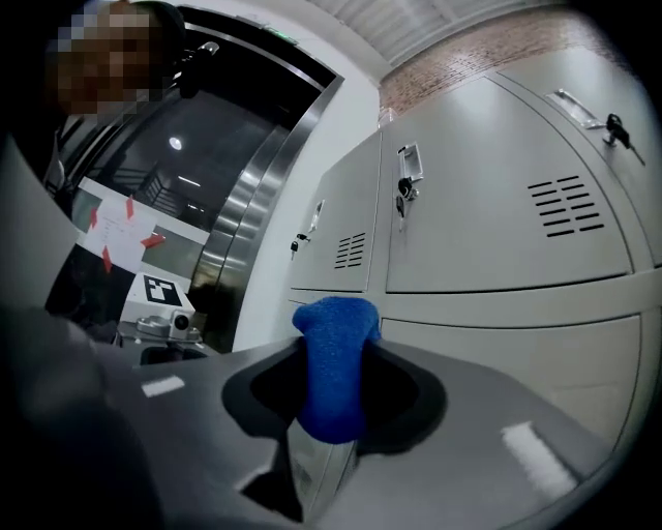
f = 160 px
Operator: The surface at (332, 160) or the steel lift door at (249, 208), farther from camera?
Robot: the surface at (332, 160)
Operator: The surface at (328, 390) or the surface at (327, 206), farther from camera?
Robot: the surface at (327, 206)
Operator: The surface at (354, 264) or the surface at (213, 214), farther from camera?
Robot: the surface at (213, 214)
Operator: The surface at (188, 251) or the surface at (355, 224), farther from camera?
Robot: the surface at (188, 251)
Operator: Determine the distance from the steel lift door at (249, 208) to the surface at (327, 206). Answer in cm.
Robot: approximately 22.5 cm
